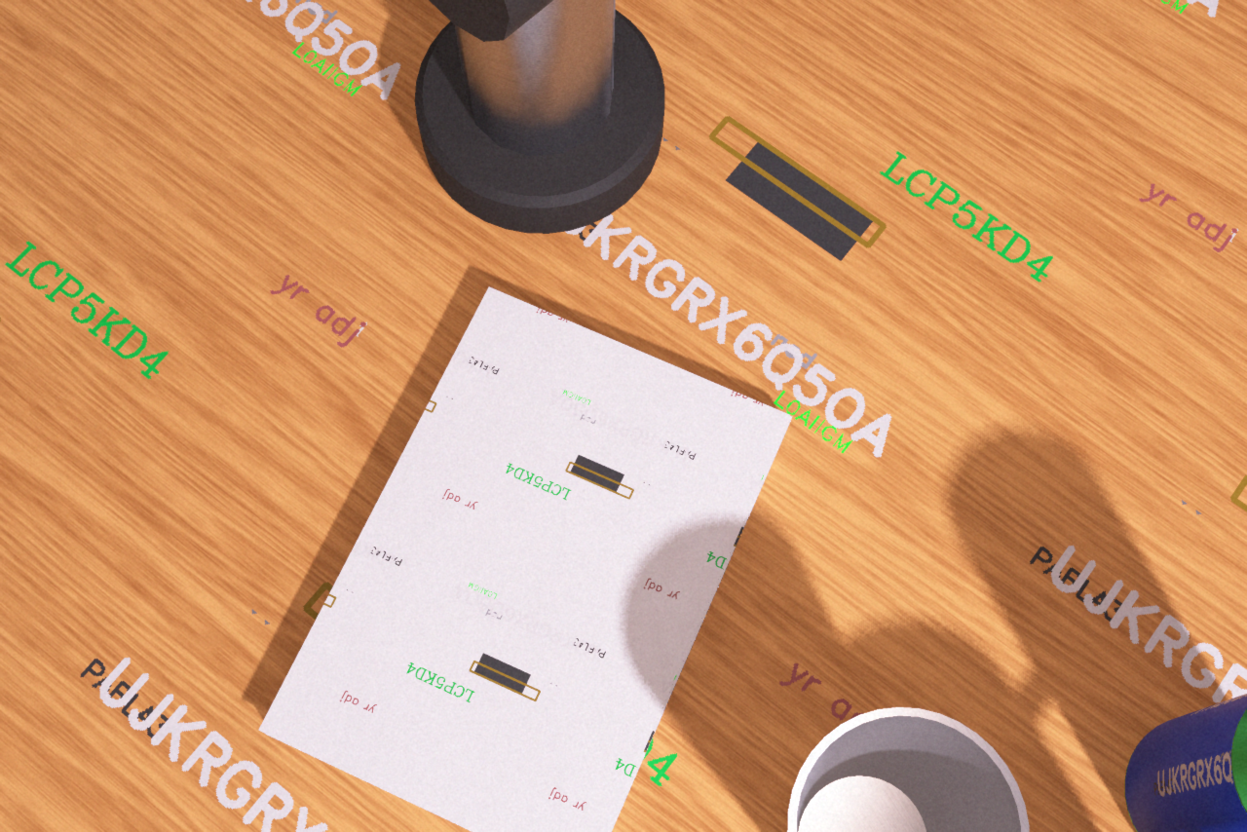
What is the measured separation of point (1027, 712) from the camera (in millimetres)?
651

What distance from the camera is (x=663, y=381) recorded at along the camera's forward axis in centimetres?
68.0

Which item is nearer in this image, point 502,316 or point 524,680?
point 524,680

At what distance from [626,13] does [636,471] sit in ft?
0.798

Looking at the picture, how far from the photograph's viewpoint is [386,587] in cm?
64.8

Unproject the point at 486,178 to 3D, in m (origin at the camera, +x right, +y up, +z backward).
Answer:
(-0.062, 0.108, -0.688)

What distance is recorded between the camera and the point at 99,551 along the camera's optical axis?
66.6 cm

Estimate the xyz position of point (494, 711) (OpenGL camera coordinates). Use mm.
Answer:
(-54, -123, -633)

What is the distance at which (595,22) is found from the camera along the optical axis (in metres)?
0.612

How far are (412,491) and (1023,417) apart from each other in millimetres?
279

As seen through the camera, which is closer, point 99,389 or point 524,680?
point 524,680

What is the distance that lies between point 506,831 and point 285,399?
0.717ft

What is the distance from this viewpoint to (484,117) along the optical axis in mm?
679

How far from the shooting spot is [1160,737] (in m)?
0.616

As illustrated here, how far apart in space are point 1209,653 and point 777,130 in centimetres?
31.2

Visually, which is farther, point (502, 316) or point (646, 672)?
point (502, 316)

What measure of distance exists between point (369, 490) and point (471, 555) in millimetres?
60

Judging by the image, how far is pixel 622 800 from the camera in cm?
62.2

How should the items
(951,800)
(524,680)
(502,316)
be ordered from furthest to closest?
(502,316) → (524,680) → (951,800)

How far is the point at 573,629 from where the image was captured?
2.113 feet

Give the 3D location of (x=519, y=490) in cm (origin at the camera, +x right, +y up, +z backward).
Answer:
(-4.5, -3.3, -66.3)

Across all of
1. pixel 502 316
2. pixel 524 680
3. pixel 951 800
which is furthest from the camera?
pixel 502 316

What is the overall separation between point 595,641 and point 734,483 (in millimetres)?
92
